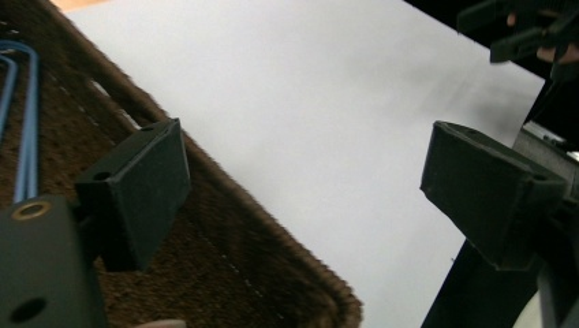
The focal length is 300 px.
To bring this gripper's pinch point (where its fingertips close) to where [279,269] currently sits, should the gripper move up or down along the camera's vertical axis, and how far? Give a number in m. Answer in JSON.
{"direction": "down", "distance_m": 0.056}

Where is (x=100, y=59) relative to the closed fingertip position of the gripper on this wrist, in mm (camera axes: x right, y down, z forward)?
(-109, -53, 55)

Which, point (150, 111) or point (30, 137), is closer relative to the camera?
point (150, 111)

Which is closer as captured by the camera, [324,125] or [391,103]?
[324,125]

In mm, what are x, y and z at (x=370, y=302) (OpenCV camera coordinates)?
(65, 110, 235)

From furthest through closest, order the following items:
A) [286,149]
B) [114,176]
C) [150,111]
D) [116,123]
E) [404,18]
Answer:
[404,18], [286,149], [116,123], [150,111], [114,176]

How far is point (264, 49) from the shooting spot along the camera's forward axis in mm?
385

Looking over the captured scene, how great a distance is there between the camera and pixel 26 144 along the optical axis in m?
0.246

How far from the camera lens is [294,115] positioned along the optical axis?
13.04 inches

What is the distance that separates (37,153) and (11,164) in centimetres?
1.8

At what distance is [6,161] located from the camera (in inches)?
9.29

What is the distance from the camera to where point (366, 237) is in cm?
26.7

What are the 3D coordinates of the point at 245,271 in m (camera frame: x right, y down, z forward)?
(-0.031, 0.074, 0.206)

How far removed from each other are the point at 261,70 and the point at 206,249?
0.226m

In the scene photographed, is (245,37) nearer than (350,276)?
No

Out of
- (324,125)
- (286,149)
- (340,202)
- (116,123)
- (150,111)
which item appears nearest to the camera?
(150,111)

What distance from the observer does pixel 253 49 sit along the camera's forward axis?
0.381m

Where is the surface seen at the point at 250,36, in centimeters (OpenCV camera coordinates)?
(-5.2, -17.1, 39.5)

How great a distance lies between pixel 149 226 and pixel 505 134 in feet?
1.469

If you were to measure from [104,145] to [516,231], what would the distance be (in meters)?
0.291

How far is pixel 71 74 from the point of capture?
8.92 inches

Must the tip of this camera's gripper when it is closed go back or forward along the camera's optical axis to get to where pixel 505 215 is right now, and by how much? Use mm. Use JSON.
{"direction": "back", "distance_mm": 38}

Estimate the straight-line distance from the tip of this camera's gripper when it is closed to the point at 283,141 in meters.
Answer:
0.202

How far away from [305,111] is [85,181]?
0.946 ft

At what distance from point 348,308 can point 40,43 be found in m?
0.306

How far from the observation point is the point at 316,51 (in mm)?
405

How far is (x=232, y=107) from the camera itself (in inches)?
12.59
